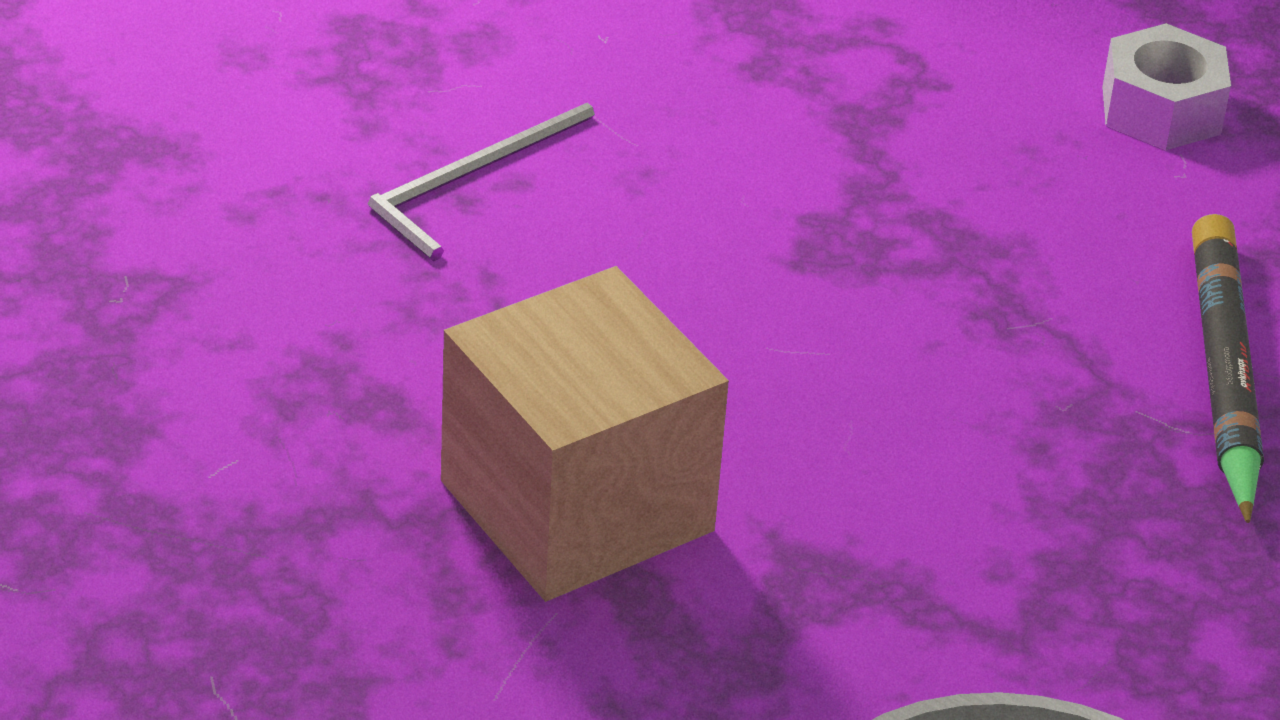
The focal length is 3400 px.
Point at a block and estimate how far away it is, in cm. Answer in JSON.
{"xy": [581, 431], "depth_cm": 76.6}
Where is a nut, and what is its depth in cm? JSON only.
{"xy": [1166, 86], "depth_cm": 93.1}
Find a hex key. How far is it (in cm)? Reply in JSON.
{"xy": [463, 169], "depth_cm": 90.9}
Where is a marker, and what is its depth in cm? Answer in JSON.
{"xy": [1228, 357], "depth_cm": 85.4}
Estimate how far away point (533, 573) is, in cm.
79.2
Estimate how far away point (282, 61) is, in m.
0.947
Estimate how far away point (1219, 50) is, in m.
0.945
